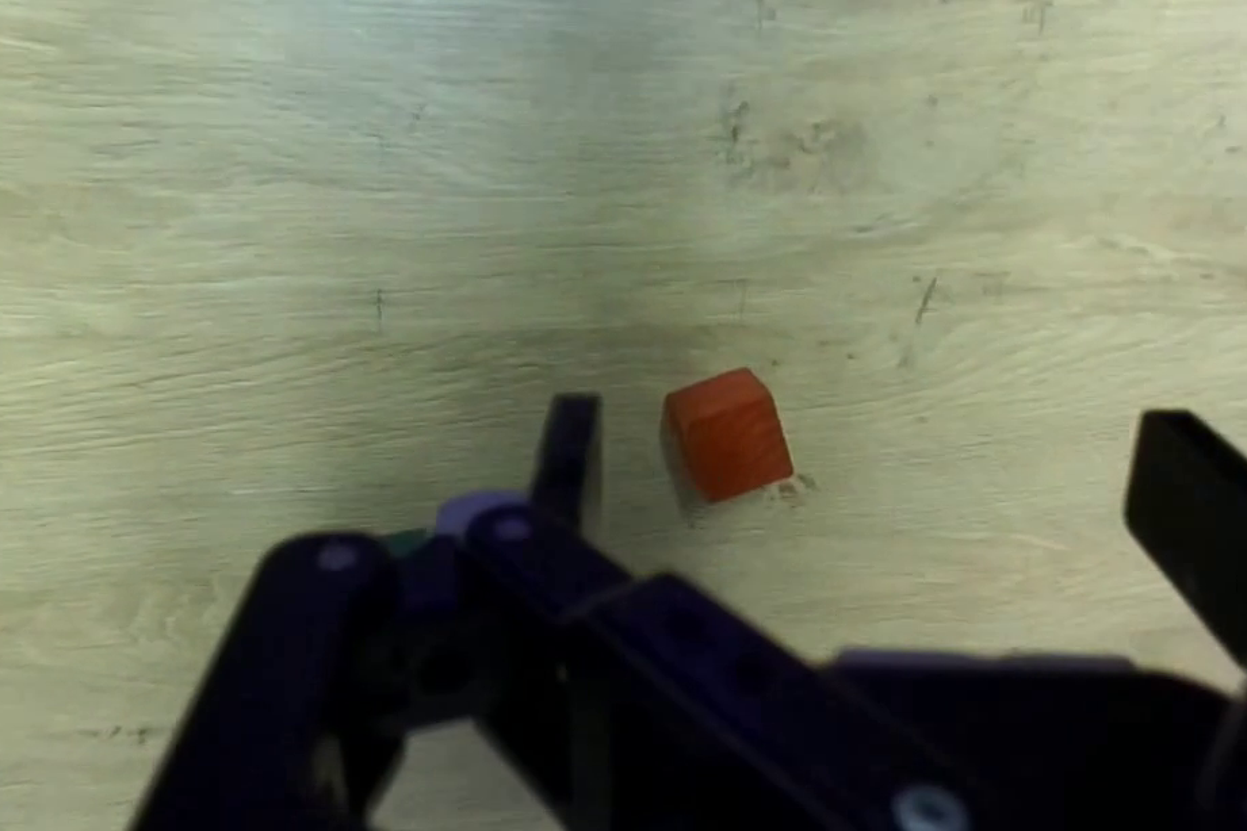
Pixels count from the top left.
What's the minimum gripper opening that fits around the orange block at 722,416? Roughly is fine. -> 0.05 meters.
